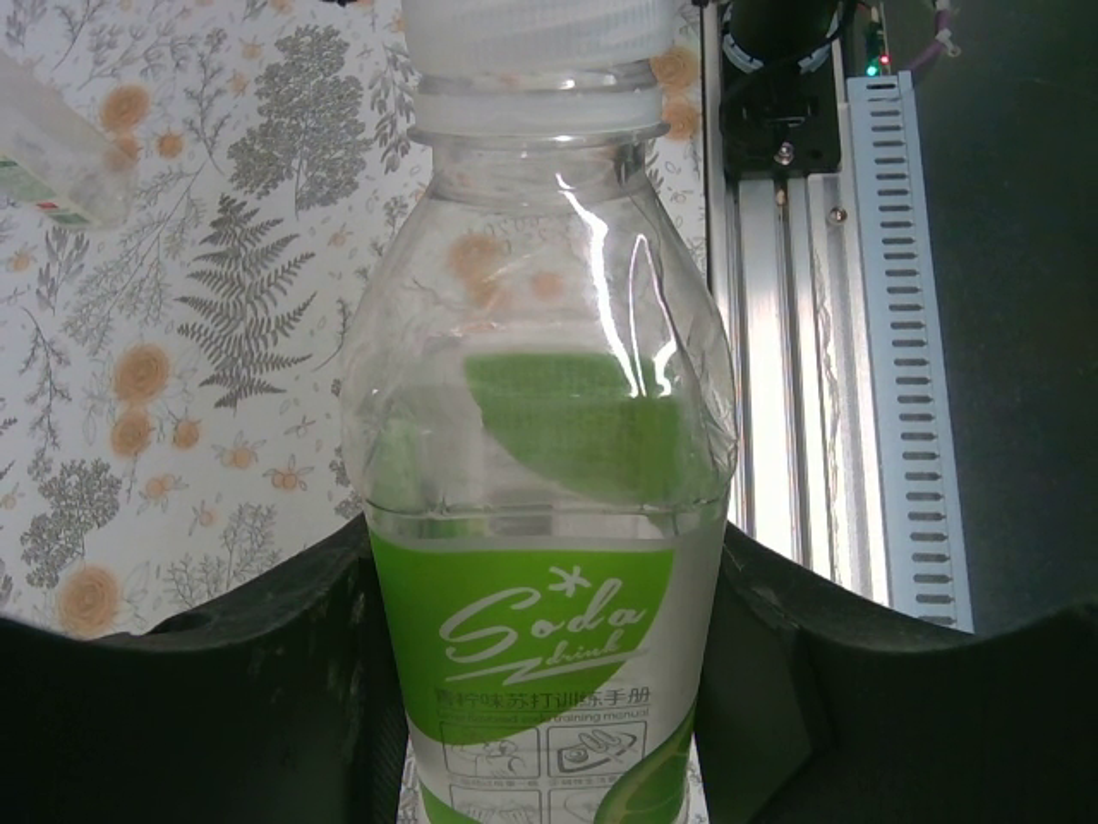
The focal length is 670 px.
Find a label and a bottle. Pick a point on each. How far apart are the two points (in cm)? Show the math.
Label: pixel (551, 661), depth ≈ 9.3 cm
Bottle: pixel (539, 421), depth ≈ 8.1 cm
Difference in the image plane ≈ 3.3 cm
Depth difference = 9.3 − 8.1 = 1.2 cm
Straight-line distance = √(difference in the image plane² + depth difference²) = √(3.3² + 1.2²) = 3.5 cm
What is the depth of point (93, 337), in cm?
45.8
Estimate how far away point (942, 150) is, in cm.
41.5
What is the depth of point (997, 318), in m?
0.39
